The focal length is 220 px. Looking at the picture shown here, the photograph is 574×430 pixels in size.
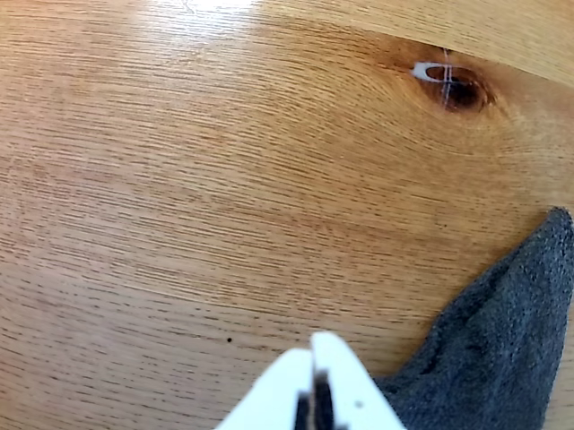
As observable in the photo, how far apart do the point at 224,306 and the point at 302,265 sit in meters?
0.034

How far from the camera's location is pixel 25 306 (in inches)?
3.23

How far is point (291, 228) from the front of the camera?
88 millimetres

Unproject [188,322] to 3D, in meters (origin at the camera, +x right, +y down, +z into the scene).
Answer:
(-0.035, 0.041, 0.084)

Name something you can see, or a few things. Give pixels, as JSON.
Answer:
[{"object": "grey cloth", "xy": [502, 341]}]

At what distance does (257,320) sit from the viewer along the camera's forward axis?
8.5 centimetres

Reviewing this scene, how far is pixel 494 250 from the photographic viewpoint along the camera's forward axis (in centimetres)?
9.0

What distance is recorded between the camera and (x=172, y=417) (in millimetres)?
82

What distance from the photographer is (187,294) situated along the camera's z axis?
0.085 metres

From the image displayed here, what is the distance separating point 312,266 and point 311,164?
0.135ft

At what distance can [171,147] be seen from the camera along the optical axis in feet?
0.291

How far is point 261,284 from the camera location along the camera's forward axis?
86 mm

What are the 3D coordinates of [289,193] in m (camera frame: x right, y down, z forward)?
(0.003, -0.008, 0.089)
